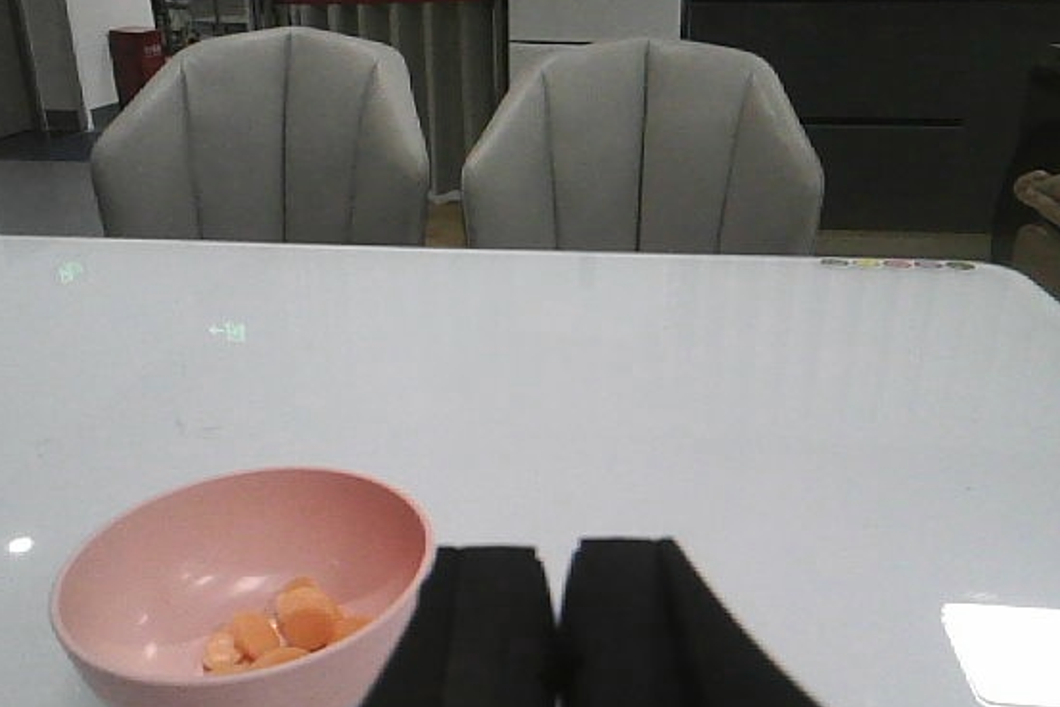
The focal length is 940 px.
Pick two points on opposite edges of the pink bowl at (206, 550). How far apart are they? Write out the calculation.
Physical size ≈ 12.8 cm
Edge pixels: (75, 666), (435, 546)
Size in pixels = √((435 − 75)² + (666 − 546)²) = 379 px
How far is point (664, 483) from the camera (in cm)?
51.6
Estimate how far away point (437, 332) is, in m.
0.72
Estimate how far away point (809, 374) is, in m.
0.65
